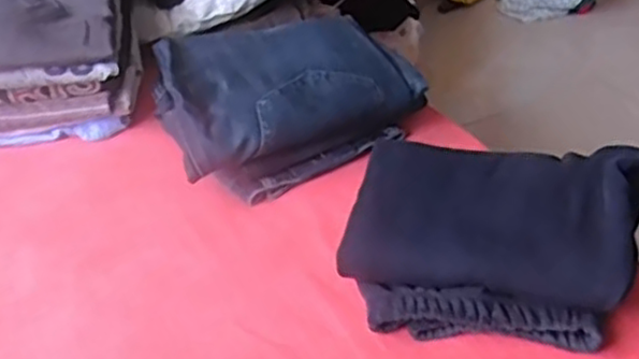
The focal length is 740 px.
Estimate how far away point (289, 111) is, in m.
0.81
